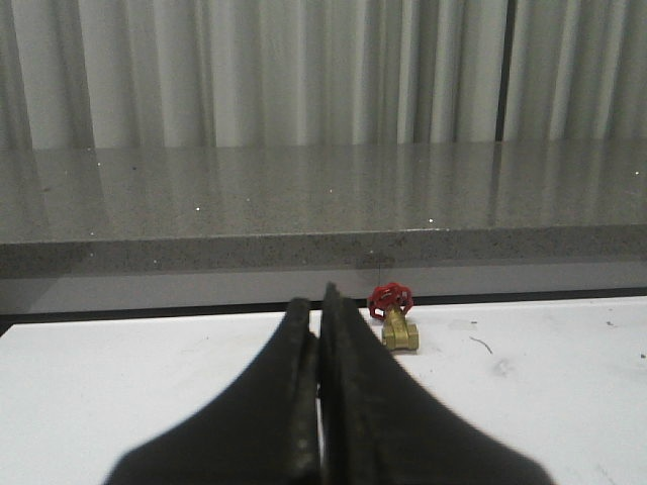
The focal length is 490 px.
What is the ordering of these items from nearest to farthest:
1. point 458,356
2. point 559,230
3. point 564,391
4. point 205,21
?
point 564,391 < point 458,356 < point 559,230 < point 205,21

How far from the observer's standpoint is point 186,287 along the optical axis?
0.577 metres

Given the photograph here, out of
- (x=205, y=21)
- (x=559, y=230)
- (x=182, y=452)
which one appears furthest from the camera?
(x=205, y=21)

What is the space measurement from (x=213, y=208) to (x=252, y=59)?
21.12 inches

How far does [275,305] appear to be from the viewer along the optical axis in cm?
59.4

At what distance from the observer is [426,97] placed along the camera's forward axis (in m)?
1.126

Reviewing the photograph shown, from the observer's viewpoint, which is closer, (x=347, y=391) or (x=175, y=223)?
(x=347, y=391)

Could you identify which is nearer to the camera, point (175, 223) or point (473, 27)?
point (175, 223)

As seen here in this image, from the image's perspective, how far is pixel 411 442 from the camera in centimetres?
6.4

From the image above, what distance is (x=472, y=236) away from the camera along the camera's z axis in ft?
1.879

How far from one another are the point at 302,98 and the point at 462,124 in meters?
0.383

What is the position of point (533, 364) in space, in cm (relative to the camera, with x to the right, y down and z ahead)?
(20.0, 13.8, 47.8)

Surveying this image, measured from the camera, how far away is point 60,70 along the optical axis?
1053 mm

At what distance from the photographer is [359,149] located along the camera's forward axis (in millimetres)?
1107

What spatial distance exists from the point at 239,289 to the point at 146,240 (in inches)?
4.64

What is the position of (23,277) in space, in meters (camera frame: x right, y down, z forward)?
(-0.336, 0.064, 0.558)

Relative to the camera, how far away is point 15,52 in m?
1.035

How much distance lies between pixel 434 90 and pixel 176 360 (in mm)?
854

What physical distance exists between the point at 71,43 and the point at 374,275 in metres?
0.864

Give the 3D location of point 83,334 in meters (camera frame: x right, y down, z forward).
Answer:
(-0.261, 0.124, 0.541)

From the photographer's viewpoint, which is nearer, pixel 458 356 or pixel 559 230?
pixel 458 356

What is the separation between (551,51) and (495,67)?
0.478 feet

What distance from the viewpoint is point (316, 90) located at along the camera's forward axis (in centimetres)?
110.5
